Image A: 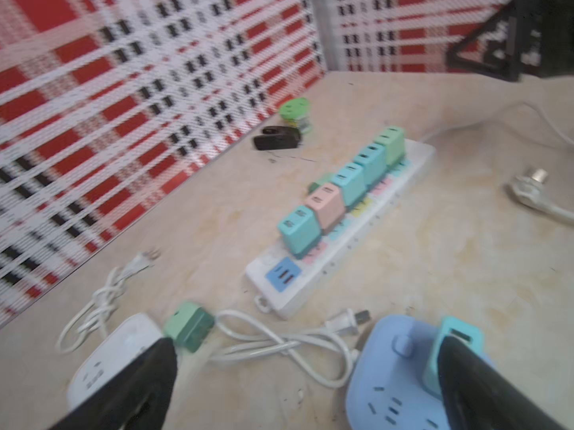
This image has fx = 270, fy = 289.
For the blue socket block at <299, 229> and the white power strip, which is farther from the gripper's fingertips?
the white power strip

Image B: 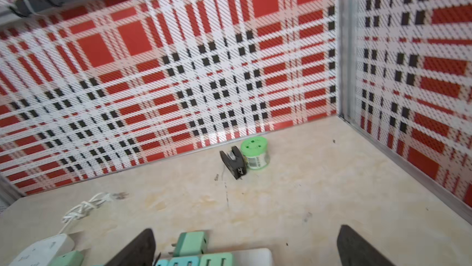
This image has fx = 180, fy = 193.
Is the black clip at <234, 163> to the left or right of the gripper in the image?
left

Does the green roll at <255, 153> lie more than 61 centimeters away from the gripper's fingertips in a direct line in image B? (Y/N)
N

